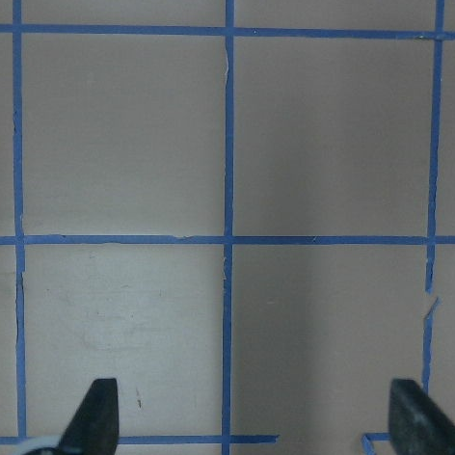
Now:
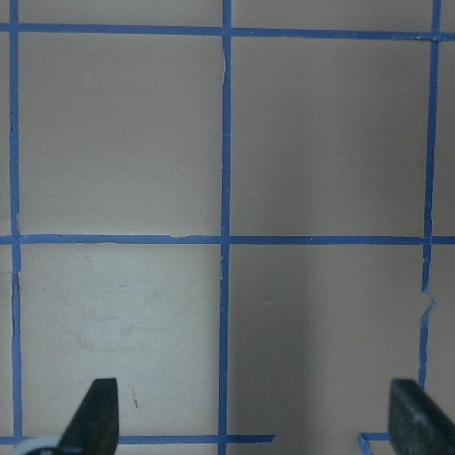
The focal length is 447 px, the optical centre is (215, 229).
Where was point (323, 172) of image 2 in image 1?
[326, 171]
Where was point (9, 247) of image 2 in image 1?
[13, 247]
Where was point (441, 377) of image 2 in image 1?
[445, 377]
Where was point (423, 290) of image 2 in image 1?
[427, 290]
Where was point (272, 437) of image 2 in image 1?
[275, 437]
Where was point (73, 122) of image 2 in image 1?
[76, 123]
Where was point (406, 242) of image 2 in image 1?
[409, 242]
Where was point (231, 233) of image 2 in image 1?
[234, 233]
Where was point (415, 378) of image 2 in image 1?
[418, 378]
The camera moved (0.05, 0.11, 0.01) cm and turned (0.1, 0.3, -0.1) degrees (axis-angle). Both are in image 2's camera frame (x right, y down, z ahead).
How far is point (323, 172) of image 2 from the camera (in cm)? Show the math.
Match in image 1: (326, 171)
Lens distortion: small
Without the rotation = (326, 171) rotated by (-0.1, -0.3, 0.1) degrees = (324, 172)
Shift in x = 324 - 323 = 1 px, too small to triangulate
Estimated depth ≈ 52.6 cm
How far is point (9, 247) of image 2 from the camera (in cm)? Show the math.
Match in image 1: (13, 247)
Lens distortion: small
Without the rotation = (13, 247) rotated by (-0.1, -0.3, 0.1) degrees = (10, 247)
Shift in x = 10 - 9 = 1 px, too small to triangulate
Estimated depth ≈ 51.7 cm
